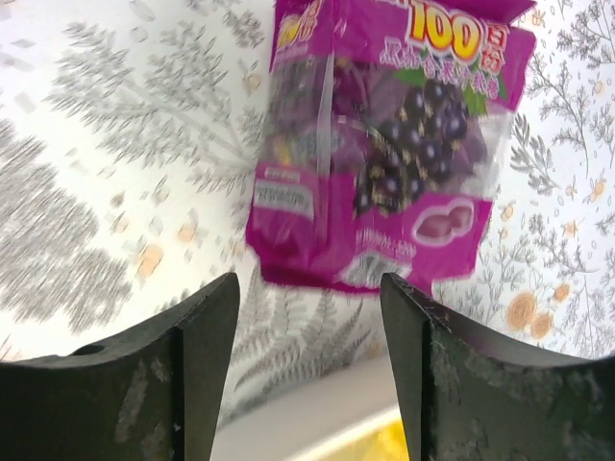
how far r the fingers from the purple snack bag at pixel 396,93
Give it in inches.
3.6 inches

